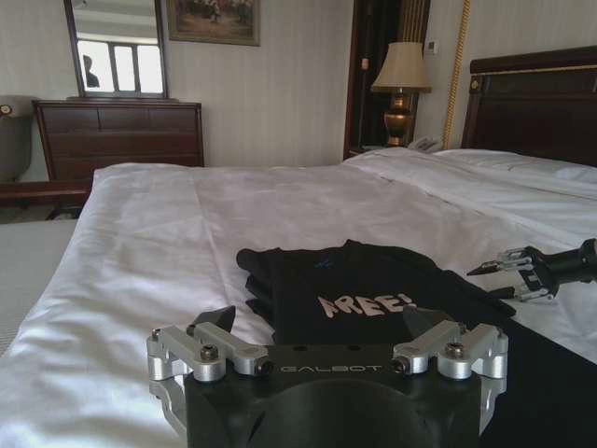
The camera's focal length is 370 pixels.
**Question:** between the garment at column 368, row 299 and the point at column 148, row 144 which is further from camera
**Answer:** the point at column 148, row 144

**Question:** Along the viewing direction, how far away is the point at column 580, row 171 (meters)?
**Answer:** 1.571 m

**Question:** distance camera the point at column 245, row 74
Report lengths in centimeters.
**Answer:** 347.7 cm

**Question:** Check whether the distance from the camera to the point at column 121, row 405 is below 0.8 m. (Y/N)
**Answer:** Y

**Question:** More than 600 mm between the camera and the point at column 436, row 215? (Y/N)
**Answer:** Y

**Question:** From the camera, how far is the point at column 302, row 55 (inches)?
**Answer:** 141.9 in

